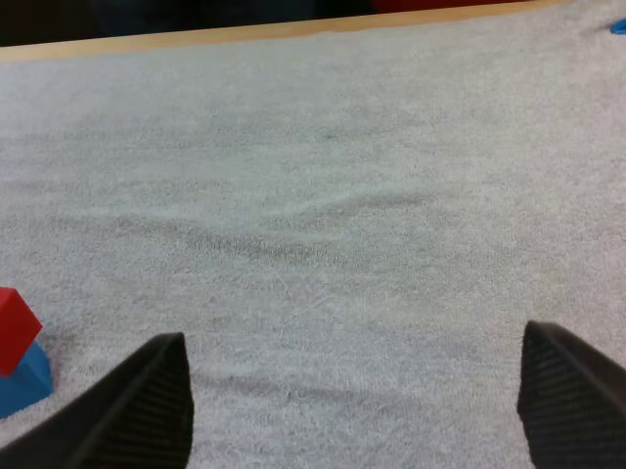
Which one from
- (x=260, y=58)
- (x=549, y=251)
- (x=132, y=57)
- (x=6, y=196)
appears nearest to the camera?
(x=549, y=251)

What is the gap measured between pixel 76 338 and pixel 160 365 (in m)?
0.365

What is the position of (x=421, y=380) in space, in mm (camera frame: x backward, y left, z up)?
(-358, -60, -82)

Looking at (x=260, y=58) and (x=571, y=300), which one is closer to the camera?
(x=571, y=300)

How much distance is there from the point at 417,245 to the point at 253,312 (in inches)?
5.01

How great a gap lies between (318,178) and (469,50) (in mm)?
228

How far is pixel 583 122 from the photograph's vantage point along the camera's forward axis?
49.5cm

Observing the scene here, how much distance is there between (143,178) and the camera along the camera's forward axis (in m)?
0.553

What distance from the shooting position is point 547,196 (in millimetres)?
444

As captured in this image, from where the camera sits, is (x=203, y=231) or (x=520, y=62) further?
(x=520, y=62)

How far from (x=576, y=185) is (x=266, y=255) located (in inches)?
9.36

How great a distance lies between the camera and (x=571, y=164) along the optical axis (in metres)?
0.463

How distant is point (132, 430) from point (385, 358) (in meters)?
0.297

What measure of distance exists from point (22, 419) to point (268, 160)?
281 millimetres

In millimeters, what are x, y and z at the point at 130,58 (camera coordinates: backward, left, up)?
(-732, 231, 227)

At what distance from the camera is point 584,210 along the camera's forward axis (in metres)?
0.427

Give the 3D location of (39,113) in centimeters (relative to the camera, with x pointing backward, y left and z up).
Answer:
(-67.5, 31.5, 14.6)

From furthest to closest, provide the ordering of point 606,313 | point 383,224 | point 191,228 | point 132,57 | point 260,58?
1. point 132,57
2. point 260,58
3. point 191,228
4. point 383,224
5. point 606,313

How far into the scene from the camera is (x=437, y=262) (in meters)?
0.419

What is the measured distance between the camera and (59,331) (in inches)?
17.28

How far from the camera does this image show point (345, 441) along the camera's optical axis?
1.116ft

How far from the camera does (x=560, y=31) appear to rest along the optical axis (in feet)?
1.961

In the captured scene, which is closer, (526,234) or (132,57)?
(526,234)
